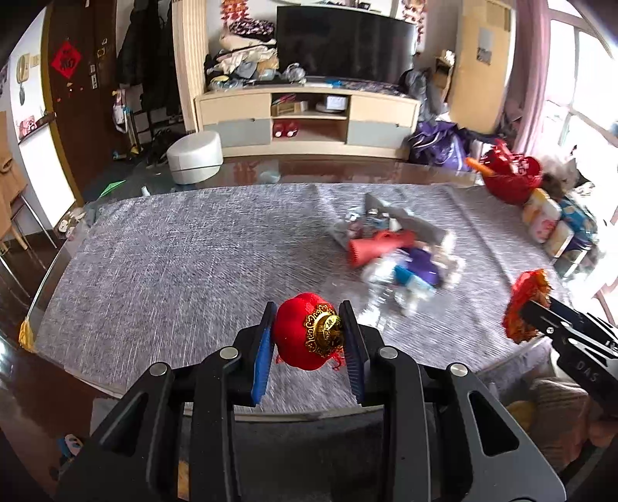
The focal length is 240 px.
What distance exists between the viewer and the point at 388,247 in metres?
0.30

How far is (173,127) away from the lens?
1.54 metres

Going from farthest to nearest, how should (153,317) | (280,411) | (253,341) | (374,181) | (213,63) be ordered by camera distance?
(213,63)
(374,181)
(153,317)
(280,411)
(253,341)

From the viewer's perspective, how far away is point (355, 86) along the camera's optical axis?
4.417ft

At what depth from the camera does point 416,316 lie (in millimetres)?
261

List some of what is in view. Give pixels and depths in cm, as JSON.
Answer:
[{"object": "small red lantern ornament", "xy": [305, 336], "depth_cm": 9.9}, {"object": "grey cloth", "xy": [174, 270], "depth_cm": 29.9}]

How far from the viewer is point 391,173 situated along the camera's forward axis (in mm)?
533

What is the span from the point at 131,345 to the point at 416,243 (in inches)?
15.65

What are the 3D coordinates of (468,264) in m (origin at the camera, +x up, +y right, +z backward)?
(-0.026, 0.257, -0.323)

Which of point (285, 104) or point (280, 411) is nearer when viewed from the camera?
point (280, 411)

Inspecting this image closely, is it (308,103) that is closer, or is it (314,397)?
(314,397)

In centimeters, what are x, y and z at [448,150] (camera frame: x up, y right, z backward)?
(68.6, 96.8, -135.6)

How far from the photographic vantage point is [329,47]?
1.29m

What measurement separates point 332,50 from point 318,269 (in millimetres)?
1802

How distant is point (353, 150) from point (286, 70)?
778mm

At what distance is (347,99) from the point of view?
1293 mm

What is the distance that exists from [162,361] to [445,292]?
0.36 m

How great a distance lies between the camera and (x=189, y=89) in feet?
3.53
